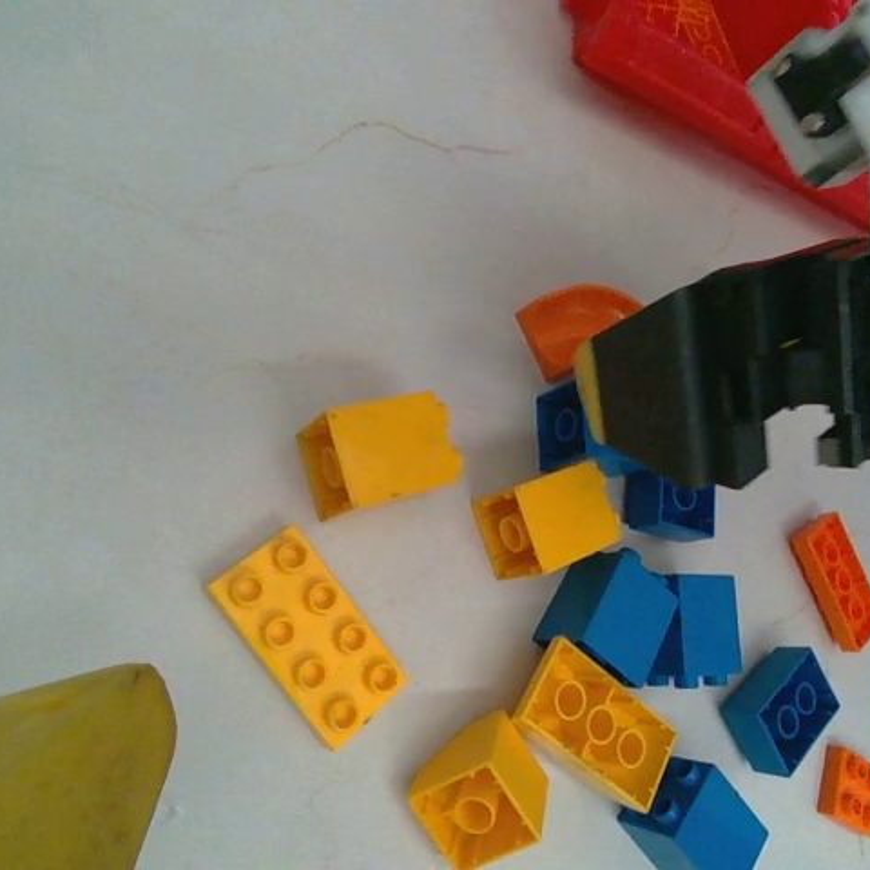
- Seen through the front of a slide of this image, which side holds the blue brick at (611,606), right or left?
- Right.
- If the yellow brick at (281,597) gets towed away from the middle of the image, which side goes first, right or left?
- Left.
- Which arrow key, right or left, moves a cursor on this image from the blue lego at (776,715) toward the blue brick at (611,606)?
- Left.
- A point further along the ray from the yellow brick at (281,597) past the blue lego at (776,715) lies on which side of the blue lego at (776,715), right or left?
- Right.
